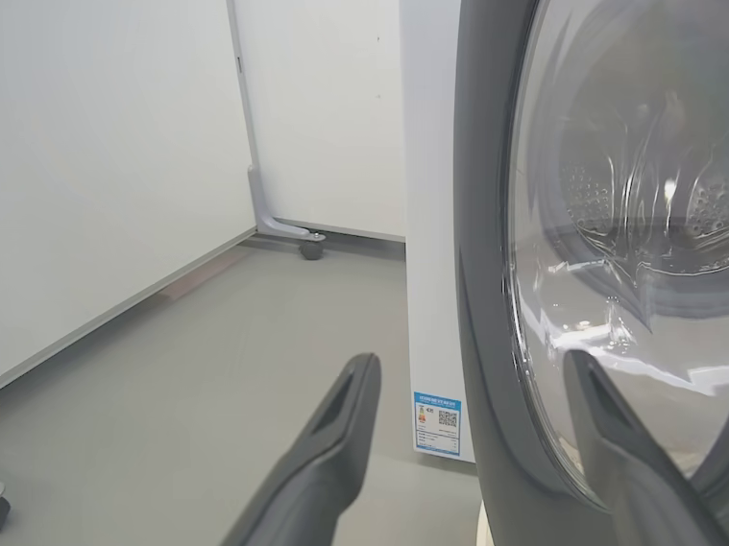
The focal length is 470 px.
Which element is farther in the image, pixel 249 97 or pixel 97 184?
pixel 249 97

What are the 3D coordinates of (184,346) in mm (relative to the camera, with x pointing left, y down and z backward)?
(342, 148, -980)

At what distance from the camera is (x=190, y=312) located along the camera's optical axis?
1.102m

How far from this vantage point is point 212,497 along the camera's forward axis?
64.0 centimetres

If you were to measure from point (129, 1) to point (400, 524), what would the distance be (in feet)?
3.270

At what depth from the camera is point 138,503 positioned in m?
0.644

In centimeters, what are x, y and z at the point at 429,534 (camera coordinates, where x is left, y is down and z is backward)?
(-7.8, 32.7, -55.3)

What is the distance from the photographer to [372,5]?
1.026 metres

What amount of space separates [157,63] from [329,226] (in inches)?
20.03

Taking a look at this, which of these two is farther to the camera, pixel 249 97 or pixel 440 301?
pixel 249 97

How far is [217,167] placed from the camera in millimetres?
1211

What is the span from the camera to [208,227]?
1221mm

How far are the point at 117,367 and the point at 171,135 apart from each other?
485mm

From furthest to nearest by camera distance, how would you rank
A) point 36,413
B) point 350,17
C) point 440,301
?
1. point 350,17
2. point 36,413
3. point 440,301

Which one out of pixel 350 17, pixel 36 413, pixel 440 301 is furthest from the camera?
pixel 350 17

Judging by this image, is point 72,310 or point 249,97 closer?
point 72,310

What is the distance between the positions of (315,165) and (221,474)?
31.56 inches

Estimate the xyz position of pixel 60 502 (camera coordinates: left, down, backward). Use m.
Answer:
(0.391, 0.300, -0.655)

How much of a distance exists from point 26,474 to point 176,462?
0.197 m

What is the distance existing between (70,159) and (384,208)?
2.068 feet

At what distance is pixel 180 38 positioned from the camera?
1068 mm

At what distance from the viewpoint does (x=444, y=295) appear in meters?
0.517

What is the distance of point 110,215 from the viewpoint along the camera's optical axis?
999mm
